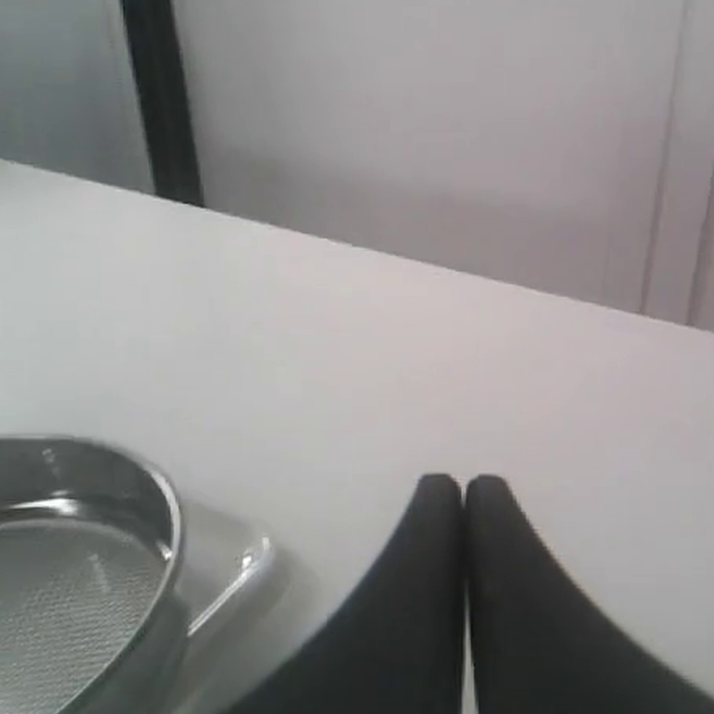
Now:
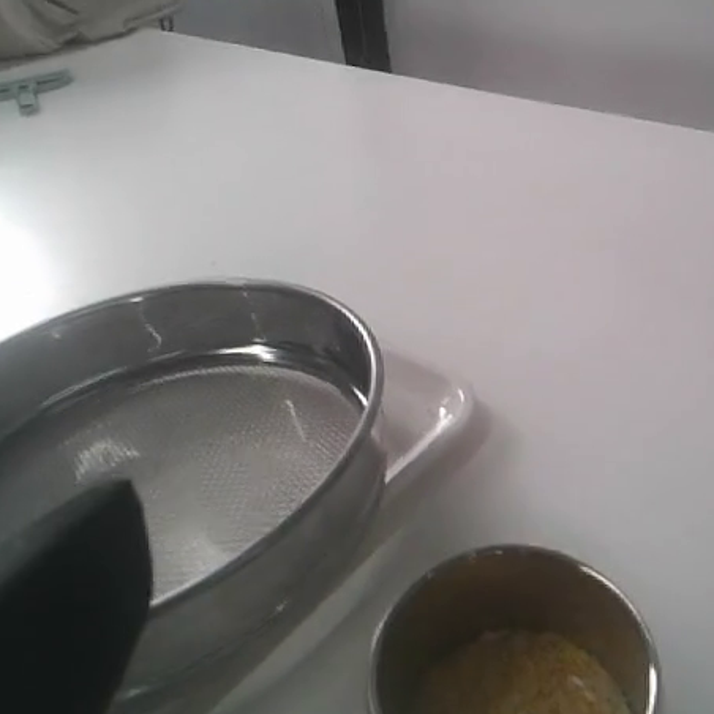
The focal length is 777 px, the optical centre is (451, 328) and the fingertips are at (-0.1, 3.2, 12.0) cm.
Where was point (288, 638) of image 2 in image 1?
out of view
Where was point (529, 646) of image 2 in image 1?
out of view
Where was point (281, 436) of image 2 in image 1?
[83, 593]
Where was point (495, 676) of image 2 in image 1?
out of view
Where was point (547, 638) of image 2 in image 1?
out of view
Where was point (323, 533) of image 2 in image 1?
[124, 697]
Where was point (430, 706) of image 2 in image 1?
out of view
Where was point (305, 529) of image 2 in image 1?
[106, 697]
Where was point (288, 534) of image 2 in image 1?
[88, 704]
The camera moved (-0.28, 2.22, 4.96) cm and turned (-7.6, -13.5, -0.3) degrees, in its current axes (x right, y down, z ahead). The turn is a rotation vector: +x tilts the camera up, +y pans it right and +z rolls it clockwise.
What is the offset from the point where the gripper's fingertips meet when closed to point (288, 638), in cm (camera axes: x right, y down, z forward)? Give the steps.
In image 1: out of view, so can't triangulate
Estimated depth ~ 28.0 cm
Right of the camera = (x - centre x) * depth / focal length = (288 - 451) * 28.0 / 777 = -5.9 cm
Down from the camera = (y - centre y) * depth / focal length = (638 - 328) * 28.0 / 777 = 11.2 cm
From the fingertips = (right, down, depth) - fingertips = (-5.9, 11.2, 28.0) - (-0.1, 3.2, 12.0) = (-5.8, 8.0, 16.0) cm
Between the fingers? no
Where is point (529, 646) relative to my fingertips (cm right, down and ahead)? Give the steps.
In image 1: out of view, so can't triangulate
Estimated depth ~ 22.8 cm
Right of the camera = (x - centre x) * depth / focal length = (529 - 451) * 22.8 / 777 = 2.3 cm
Down from the camera = (y - centre y) * depth / focal length = (646 - 328) * 22.8 / 777 = 9.3 cm
From the fingertips = (right, down, depth) - fingertips = (2.3, 9.3, 22.8) - (-0.1, 3.2, 12.0) = (2.4, 6.1, 10.8) cm
Between the fingers? no
